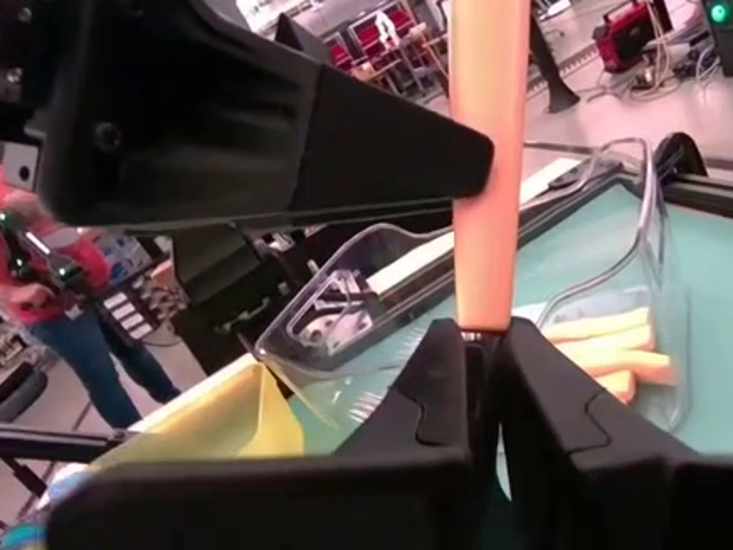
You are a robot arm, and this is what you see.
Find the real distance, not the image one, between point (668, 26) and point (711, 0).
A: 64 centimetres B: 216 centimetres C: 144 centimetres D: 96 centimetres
A: 64 centimetres
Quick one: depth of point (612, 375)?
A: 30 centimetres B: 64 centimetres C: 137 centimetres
A: 30 centimetres
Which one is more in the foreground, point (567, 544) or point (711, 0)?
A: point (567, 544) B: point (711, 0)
A: point (567, 544)
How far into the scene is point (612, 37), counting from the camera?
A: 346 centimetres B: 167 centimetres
A: 346 centimetres
